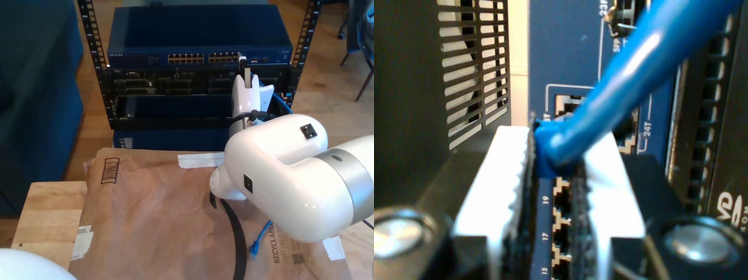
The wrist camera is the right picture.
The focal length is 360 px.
Q: Work out how far pixel (469, 84) is from the camera's viewpoint.
A: 0.396 metres
Q: Which of the two, pixel (596, 203) or pixel (506, 80), is further from the camera?
A: Pixel (506, 80)
Q: Work out how far pixel (593, 55) is from the camera's viewpoint.
A: 0.110 metres
Q: What's the difference between how far pixel (431, 22) is and how far pixel (490, 178) is from the camera?
A: 0.240 metres
